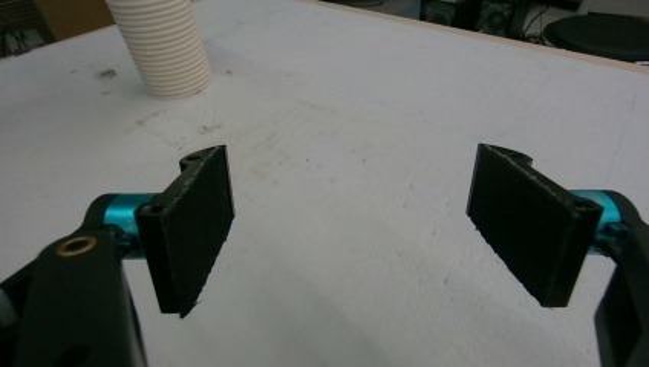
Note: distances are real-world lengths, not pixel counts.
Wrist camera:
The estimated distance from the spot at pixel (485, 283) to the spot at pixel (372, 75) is 9.9 in.
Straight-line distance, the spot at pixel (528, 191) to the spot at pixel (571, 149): 8.6 in.
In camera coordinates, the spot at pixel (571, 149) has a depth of 9.9 in.
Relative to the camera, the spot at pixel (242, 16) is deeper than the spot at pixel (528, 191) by 17.7 in.
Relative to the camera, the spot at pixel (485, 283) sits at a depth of 7.0 in.
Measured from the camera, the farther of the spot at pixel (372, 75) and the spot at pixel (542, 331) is the spot at pixel (372, 75).
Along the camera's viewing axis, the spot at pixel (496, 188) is 3.8 in out.
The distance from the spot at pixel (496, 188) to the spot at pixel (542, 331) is 4.3 in.
